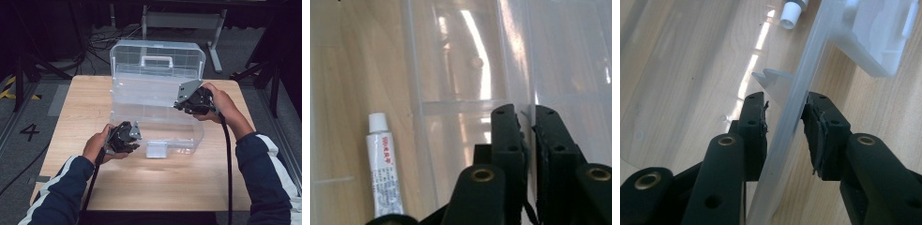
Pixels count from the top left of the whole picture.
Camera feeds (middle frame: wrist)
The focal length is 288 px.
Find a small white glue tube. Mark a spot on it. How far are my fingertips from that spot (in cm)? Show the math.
Where the fingertips would meet: pixel (520, 124), depth ≈ 11.2 cm
Small white glue tube: pixel (383, 170), depth ≈ 22.9 cm
Ahead = object depth - fingertip depth = 22.9 - 11.2 = 11.7 cm
Right of the fingertips ≈ -10.1 cm
Down from the fingertips ≈ 4.4 cm
Distance = sqrt(ahead^2 + right^2 + down^2) = sqrt(11.7^2 + (-10.1)^2 + 4.4^2) = 16.1 cm
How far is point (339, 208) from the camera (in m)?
0.23
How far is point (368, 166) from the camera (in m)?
0.24
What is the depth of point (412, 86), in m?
0.28
